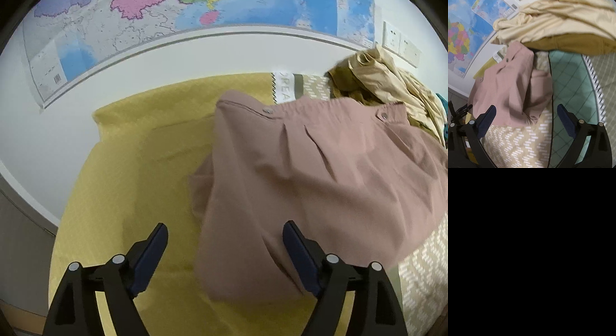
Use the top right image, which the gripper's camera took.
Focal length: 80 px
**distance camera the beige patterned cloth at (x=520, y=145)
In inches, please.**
5in

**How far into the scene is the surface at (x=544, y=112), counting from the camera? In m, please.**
0.15m

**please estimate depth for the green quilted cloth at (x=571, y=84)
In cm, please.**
15cm

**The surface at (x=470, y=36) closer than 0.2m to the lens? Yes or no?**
No

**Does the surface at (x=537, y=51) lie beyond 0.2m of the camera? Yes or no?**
Yes

